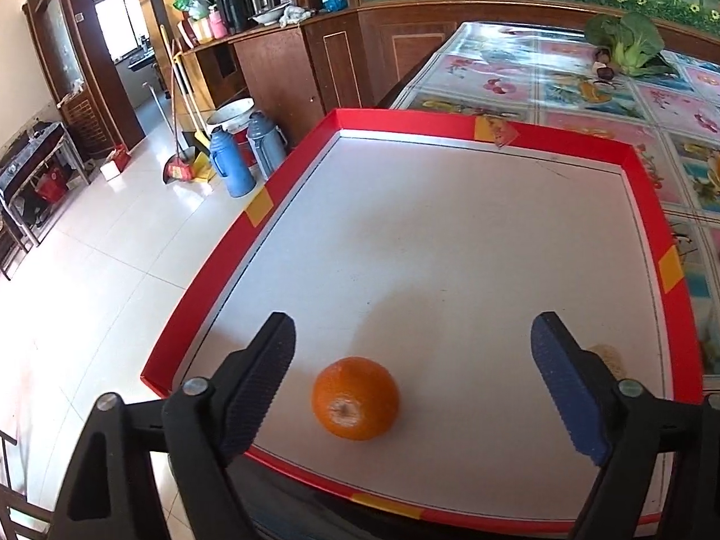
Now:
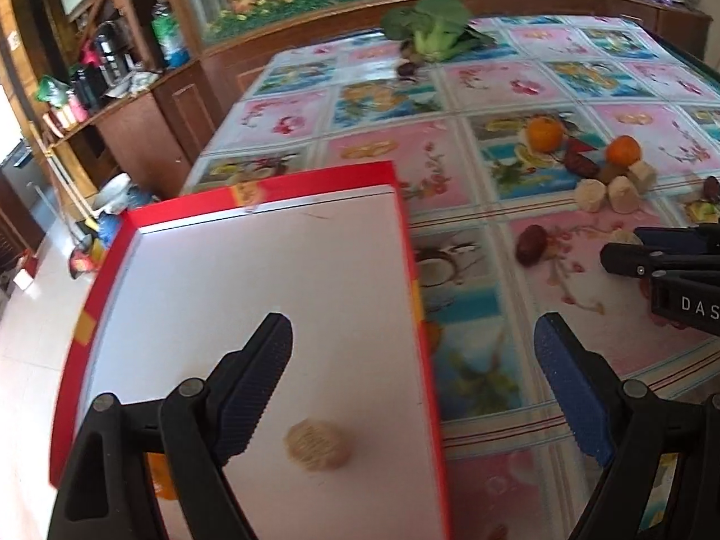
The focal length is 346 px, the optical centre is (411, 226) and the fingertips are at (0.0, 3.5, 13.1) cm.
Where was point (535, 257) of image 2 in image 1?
out of view
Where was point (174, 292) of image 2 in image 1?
[394, 200]
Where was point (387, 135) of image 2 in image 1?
[603, 125]
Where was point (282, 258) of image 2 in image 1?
[529, 199]
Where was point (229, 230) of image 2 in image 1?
[463, 158]
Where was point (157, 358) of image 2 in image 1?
[363, 260]
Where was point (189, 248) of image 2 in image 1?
[413, 163]
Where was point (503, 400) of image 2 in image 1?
[711, 366]
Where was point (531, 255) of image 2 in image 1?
out of view
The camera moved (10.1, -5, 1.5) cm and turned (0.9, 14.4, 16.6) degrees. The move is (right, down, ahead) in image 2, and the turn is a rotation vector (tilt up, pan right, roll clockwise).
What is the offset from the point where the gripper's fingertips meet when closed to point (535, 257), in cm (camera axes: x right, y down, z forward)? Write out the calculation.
Same point in image 1: out of view, so can't triangulate
Depth by eye ≈ 19.5 cm
Right of the camera ≈ 7.3 cm
Down from the camera ≈ 1.9 cm
From the fingertips = (right, down, depth) − fingertips = (7.3, 1.9, 19.5) − (0.0, 3.5, 13.1) = (7.3, -1.6, 6.4) cm
Is that point where the fingertips would close? no
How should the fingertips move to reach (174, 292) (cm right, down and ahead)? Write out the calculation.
Same point in image 1: (394, 200)
Lens distortion: too large to triangulate
Depth by eye ≈ 20.6 cm
Right of the camera ≈ -17.4 cm
Down from the camera ≈ 4.9 cm
From the fingertips = (right, down, depth) − fingertips = (-17.4, 4.9, 20.6) − (0.0, 3.5, 13.1) = (-17.4, 1.4, 7.5) cm
Is that point where the fingertips would close? no
